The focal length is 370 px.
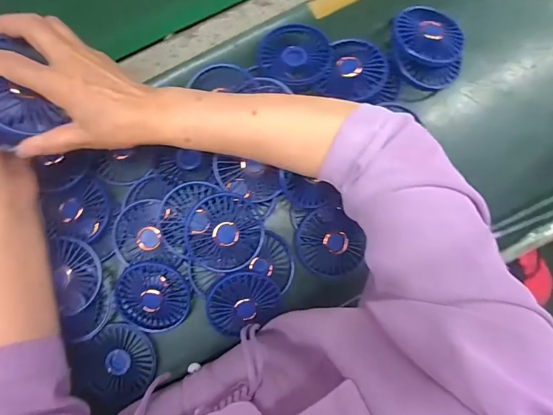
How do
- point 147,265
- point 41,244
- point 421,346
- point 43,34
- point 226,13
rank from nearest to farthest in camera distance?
1. point 421,346
2. point 43,34
3. point 41,244
4. point 147,265
5. point 226,13

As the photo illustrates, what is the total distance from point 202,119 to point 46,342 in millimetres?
261

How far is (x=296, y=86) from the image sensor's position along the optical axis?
45.4cm

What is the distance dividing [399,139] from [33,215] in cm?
33.7

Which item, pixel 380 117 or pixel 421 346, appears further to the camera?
pixel 380 117

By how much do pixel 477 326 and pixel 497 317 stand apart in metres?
0.01

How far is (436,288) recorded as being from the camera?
0.765 feet

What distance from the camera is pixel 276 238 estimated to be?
45.8cm

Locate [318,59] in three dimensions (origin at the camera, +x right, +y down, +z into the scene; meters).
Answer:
(0.047, -0.177, 0.465)

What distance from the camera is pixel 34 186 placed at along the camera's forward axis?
33.4 centimetres

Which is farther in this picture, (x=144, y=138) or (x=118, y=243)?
(x=118, y=243)

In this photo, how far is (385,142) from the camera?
0.32 m

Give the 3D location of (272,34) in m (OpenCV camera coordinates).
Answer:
(-0.008, -0.211, 0.467)

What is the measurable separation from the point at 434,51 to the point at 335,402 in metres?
0.42

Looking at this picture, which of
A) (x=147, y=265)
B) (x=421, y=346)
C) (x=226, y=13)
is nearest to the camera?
(x=421, y=346)

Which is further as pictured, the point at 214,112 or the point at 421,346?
the point at 214,112

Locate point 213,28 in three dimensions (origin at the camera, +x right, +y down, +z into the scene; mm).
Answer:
(-81, -224, 469)

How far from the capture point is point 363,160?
32.2cm

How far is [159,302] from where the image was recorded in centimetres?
41.5

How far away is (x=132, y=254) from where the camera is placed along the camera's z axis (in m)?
0.43

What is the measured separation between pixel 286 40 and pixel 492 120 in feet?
0.90

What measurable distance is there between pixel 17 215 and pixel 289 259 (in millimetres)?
295

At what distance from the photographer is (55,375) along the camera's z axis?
0.33m
